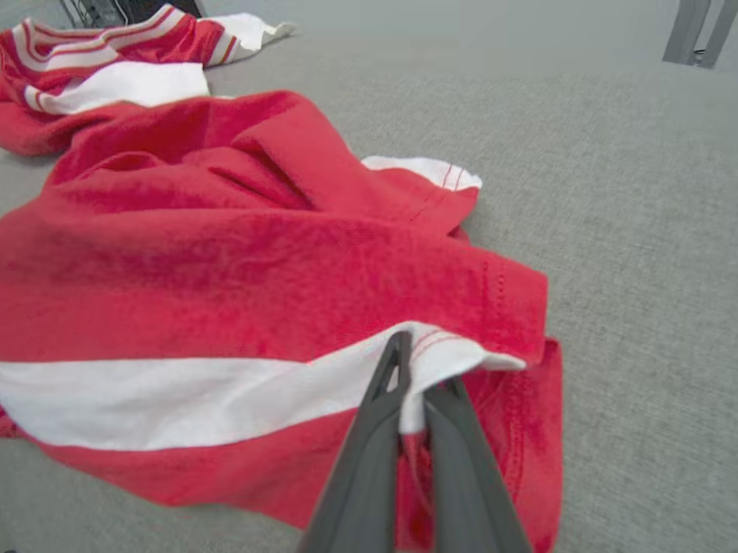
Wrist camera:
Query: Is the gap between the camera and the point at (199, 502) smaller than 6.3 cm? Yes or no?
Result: No
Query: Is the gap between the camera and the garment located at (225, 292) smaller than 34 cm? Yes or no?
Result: Yes
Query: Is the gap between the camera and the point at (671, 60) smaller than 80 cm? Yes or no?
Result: Yes
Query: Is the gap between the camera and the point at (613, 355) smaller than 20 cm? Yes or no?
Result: Yes
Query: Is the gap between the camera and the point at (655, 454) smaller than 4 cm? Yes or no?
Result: No
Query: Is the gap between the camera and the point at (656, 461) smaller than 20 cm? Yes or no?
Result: Yes
